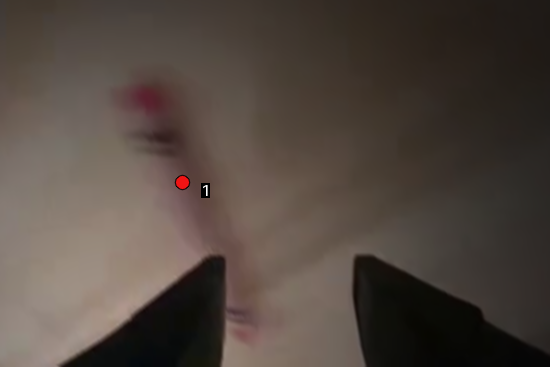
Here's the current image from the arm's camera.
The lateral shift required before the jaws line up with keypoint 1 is 0.028 metres left.
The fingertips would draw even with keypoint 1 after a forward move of 0.023 metres.
